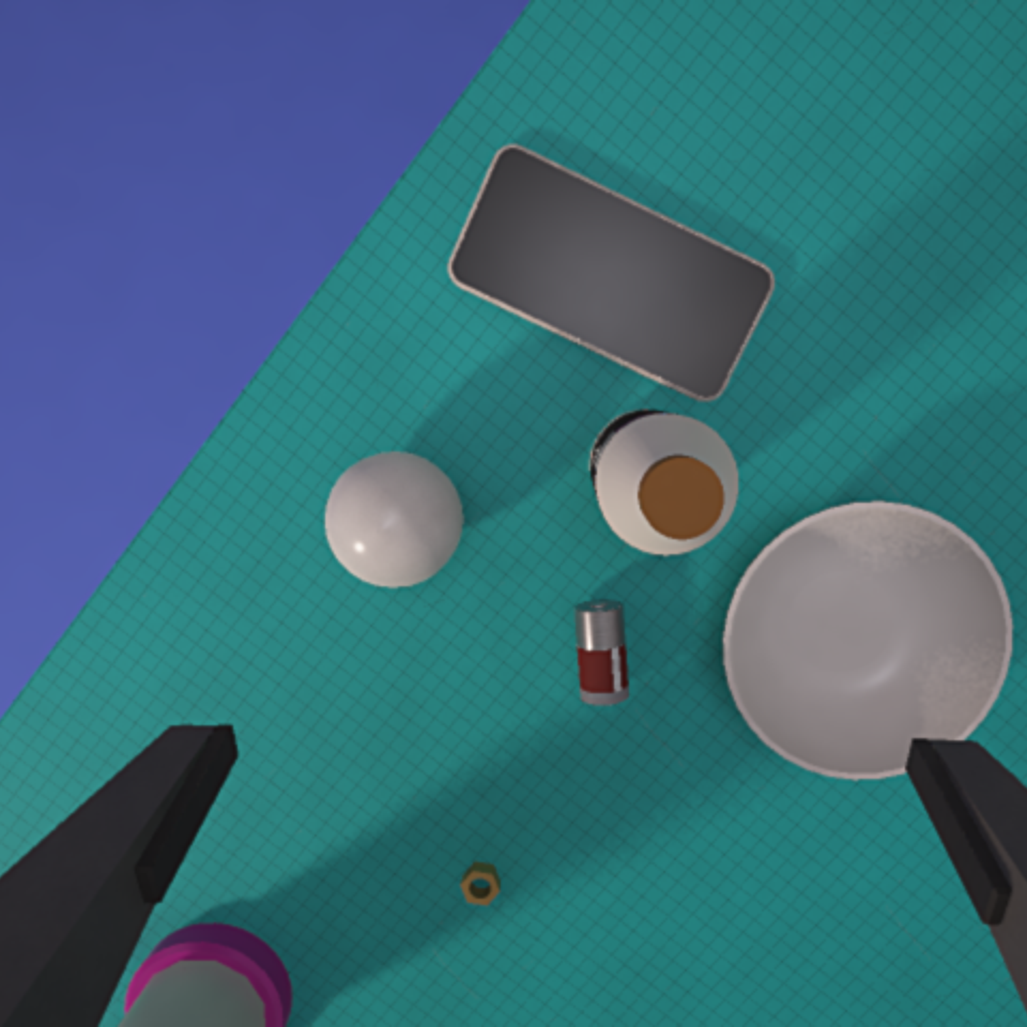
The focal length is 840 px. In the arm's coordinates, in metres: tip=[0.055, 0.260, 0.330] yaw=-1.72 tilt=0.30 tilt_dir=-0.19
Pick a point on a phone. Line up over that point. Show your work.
Phone: pixel (610, 274)
Going straight down, the gripper lands at: (564, 489)
Offset right in the image ≈ 0.022 m
Offset up in the image ≈ 0.109 m
Image right, in the arm's axes = (cos(yaw), sin(yaw)) = (cos(-1.72), sin(-1.72)) = (-0.149, -0.989)
Image up, in the arm's axes = (-sin(yaw), cos(yaw)) = (0.989, -0.149)
Move = offset right × image right + offset up × image up = 0.022 × (-0.149, -0.989) + 0.109 × (0.989, -0.149) = (0.105, -0.038) m
Goal = tip + move = (0.055, 0.260) + (0.105, -0.038) = (0.160, 0.222) m
Distance to move = √(0.105² + (-0.038)²) = 0.112 m
Lined up already (within 0.02 m)? 0.112 ≥ 0.02, so no
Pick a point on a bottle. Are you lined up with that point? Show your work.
Bottle: pixel (668, 484)
Going straight down, the gripper lands at: (564, 489)
Offset right in the image ≈ 0.037 m
Offset up in the image ≈ 0.019 m
Image right, in the arm's axes = (cos(yaw), sin(yaw)) = (cos(-1.72), sin(-1.72)) = (-0.149, -0.989)
Image up, in the arm's axes = (-sin(yaw), cos(yaw)) = (0.989, -0.149)
Move = offset right × image right + offset up × image up = 0.037 × (-0.149, -0.989) + 0.019 × (0.989, -0.149) = (0.013, -0.039) m
Goal = tip + move = (0.055, 0.260) + (0.013, -0.039) = (0.068, 0.221) m
Distance to move = √(0.013² + (-0.039)²) = 0.041 m
Lined up (within 0.02 m)? 0.041 ≥ 0.02, so no
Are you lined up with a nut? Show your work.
Nut: pixel (476, 891)
Going straight down, the gripper lands at: (564, 489)
Offset right in the image ≈ -0.048 m
Offset up in the image ≈ -0.229 m
Image right, in the arm's axes = (cos(yaw), sin(yaw)) = (cos(-1.72), sin(-1.72)) = (-0.149, -0.989)
Image up, in the arm's axes = (-sin(yaw), cos(yaw)) = (0.989, -0.149)
Move = offset right × image right + offset up × image up = -0.048 × (-0.149, -0.989) + (-0.229) × (0.989, -0.149) = (-0.219, 0.082) m
Goal = tip + move = (0.055, 0.260) + (-0.219, 0.082) = (-0.164, 0.342) m
Distance to move = √((-0.219)² + 0.082²) = 0.234 m
Lined up (within 0.02 m)? 0.234 ≥ 0.02, so no
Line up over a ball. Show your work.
Ball: pixel (394, 518)
Going straight down, the gripper lands at: (564, 489)
Offset right in the image ≈ -0.077 m
Offset up in the image ≈ -0.007 m
Image right, in the arm's axes = (cos(yaw), sin(yaw)) = (cos(-1.72), sin(-1.72)) = (-0.149, -0.989)
Image up, in the arm's axes = (-sin(yaw), cos(yaw)) = (0.989, -0.149)
Move = offset right × image right + offset up × image up = -0.077 × (-0.149, -0.989) + (-0.007) × (0.989, -0.149) = (0.005, 0.077) m
Goal = tip + move = (0.055, 0.260) + (0.005, 0.077) = (0.060, 0.337) m
Distance to move = √(0.005² + 0.077²) = 0.077 m
Lined up already (within 0.02 m)? 0.077 ≥ 0.02, so no
